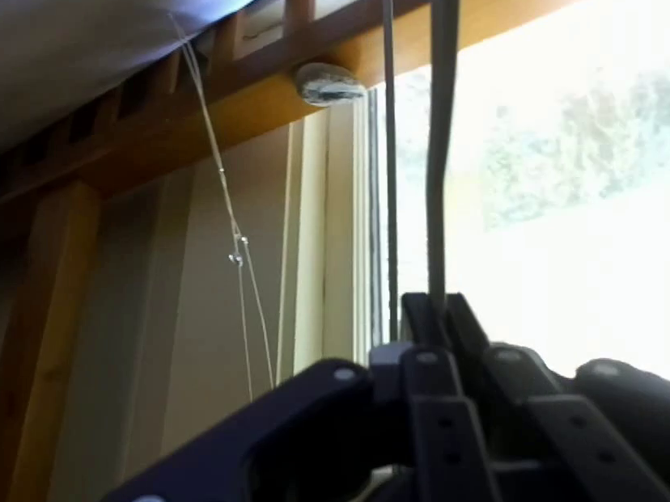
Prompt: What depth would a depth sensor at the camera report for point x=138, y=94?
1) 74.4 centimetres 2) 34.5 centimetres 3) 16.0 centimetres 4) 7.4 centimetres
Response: 1) 74.4 centimetres

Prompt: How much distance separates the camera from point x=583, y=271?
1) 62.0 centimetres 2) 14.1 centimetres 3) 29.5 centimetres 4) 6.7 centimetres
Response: 1) 62.0 centimetres

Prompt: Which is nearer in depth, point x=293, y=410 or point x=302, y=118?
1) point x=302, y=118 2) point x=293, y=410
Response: 2) point x=293, y=410

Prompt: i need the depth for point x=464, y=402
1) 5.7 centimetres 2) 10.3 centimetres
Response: 2) 10.3 centimetres

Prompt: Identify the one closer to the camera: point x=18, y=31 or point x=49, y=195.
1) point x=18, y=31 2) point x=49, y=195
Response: 1) point x=18, y=31

